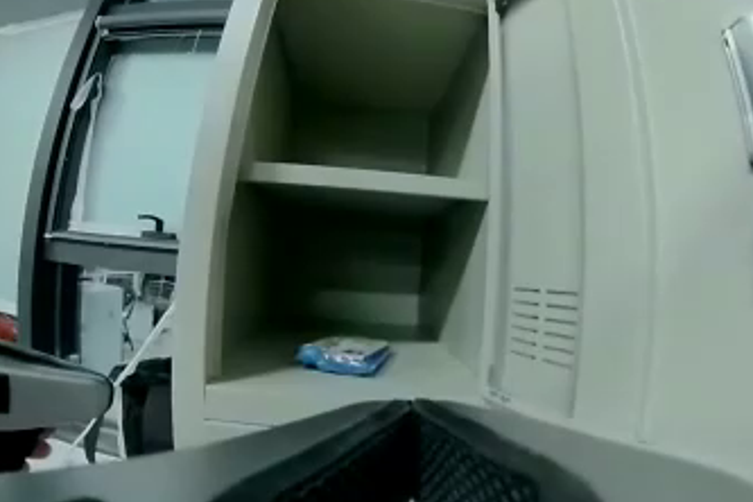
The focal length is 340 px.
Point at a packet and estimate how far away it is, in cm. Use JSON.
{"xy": [347, 358], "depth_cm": 33.0}
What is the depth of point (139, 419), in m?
0.564
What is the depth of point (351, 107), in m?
0.705
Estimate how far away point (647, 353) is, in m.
0.178
